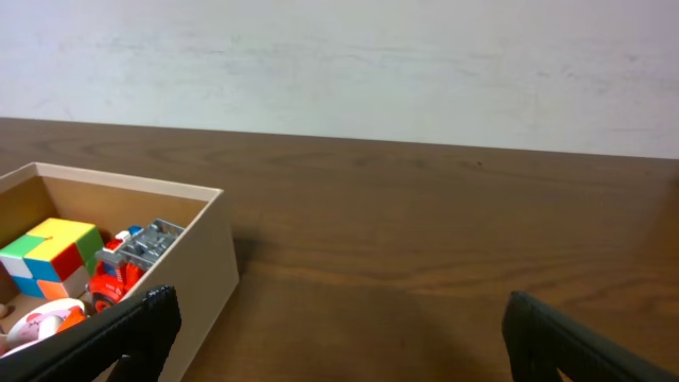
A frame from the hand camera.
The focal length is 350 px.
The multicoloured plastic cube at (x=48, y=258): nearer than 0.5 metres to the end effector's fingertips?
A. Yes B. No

A

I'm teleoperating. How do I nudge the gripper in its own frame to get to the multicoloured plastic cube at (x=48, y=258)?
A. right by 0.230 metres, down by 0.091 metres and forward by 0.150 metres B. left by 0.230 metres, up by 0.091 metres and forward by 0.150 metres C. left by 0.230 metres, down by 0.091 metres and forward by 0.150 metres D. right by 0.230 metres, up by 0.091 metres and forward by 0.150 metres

C

